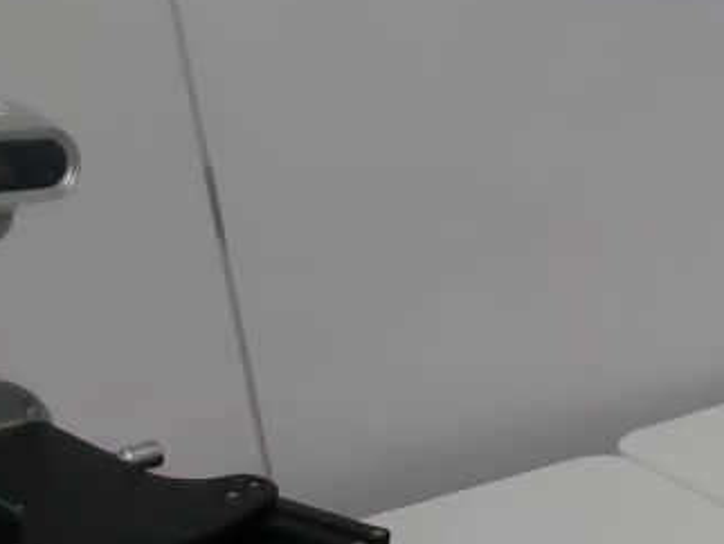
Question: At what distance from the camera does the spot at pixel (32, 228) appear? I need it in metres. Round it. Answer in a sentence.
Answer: The camera sees the spot at pixel (32, 228) at a depth of 0.83 metres.

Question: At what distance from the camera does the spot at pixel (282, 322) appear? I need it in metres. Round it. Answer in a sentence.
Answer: The camera sees the spot at pixel (282, 322) at a depth of 0.87 metres.

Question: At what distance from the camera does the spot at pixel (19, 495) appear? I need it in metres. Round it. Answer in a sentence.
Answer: The camera sees the spot at pixel (19, 495) at a depth of 0.42 metres.

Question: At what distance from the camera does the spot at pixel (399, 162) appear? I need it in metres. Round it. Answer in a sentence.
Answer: The camera sees the spot at pixel (399, 162) at a depth of 0.87 metres.

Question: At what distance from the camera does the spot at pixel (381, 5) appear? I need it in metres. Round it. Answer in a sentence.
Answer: The camera sees the spot at pixel (381, 5) at a depth of 0.85 metres.

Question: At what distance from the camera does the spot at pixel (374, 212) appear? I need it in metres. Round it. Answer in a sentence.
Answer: The camera sees the spot at pixel (374, 212) at a depth of 0.87 metres.

